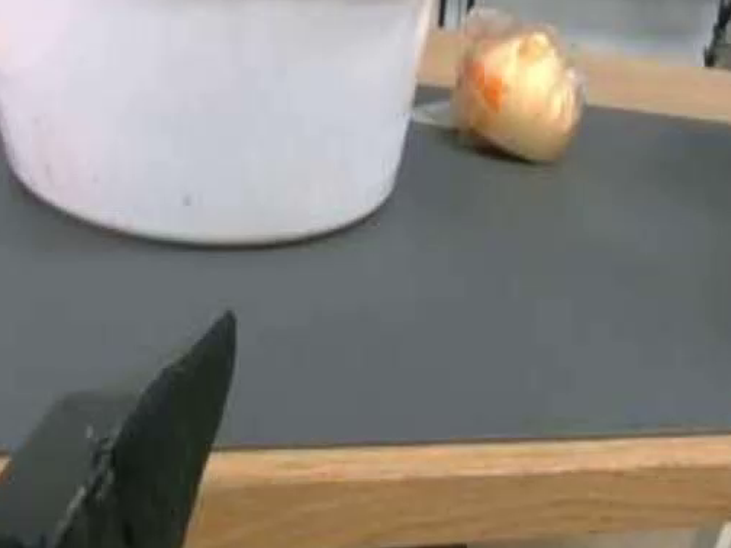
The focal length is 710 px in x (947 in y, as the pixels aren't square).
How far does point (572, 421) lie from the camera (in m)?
0.262

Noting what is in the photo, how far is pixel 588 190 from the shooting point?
45.3cm

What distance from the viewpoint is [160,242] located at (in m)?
0.331

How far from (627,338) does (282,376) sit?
15.8 centimetres

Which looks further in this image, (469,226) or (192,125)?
(469,226)

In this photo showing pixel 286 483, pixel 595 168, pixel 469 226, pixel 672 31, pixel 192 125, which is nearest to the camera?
pixel 286 483

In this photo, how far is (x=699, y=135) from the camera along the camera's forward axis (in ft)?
1.963

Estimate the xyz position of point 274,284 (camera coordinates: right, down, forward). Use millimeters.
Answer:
(-38, 4, 315)

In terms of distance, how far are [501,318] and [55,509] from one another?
25.0 cm

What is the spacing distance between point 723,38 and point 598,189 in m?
2.092

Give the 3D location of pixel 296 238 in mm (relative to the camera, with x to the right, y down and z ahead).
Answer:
(-32, -12, 346)

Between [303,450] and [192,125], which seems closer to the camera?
[303,450]

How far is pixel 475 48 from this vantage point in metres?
0.467

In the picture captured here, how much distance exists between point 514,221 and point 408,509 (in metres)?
0.189

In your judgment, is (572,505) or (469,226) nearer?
(572,505)

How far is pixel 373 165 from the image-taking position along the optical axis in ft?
1.172

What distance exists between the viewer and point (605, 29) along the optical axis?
3206mm

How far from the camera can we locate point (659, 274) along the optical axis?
36.7cm

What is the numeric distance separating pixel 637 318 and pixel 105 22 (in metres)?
0.247

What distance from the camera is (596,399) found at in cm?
27.2

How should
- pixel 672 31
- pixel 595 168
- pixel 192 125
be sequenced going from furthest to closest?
pixel 672 31, pixel 595 168, pixel 192 125

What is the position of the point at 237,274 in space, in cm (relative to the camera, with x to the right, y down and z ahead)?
(-5.5, 0.1, 31.7)

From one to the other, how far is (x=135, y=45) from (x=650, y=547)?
1.377 meters
